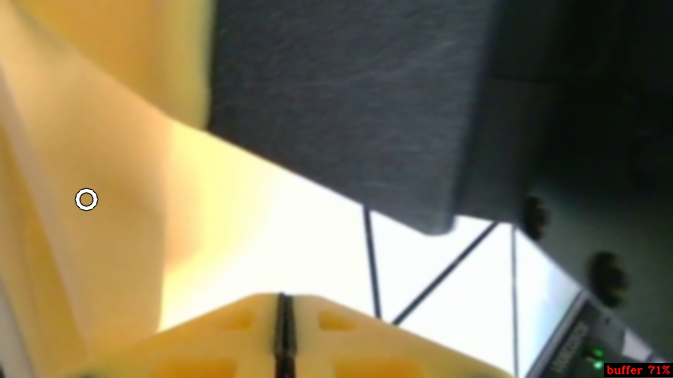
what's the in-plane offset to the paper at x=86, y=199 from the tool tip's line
35mm left / 18mm up
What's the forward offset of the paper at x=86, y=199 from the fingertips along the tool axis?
10mm
